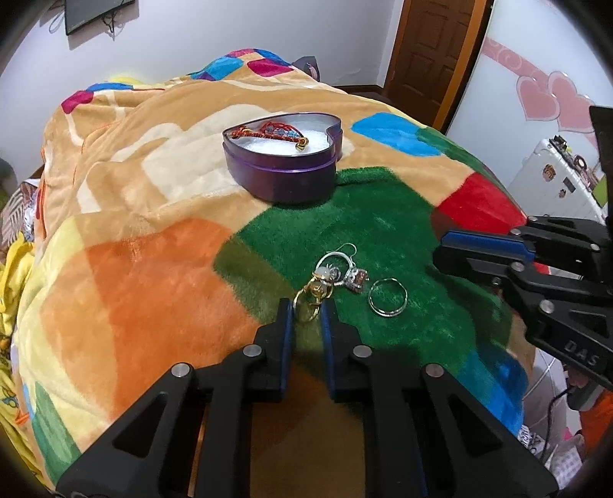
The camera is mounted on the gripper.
What's the camera's distance to the spot at [225, 165]? Report lengths in mm.
Answer: I'd estimate 192 millimetres.
Say the depth of the spot at [375, 49]. Report lengths in mm.
Answer: Maybe 1435 millimetres.
Report the point-to-point distance between the spot at [375, 49] and the spot at [225, 165]. Report lengths in mm.
Answer: Somewhere around 2153 millimetres.
Quick one: depth of the spot at [310, 134]? Report lengths in mm.
Answer: Estimated at 189 millimetres.
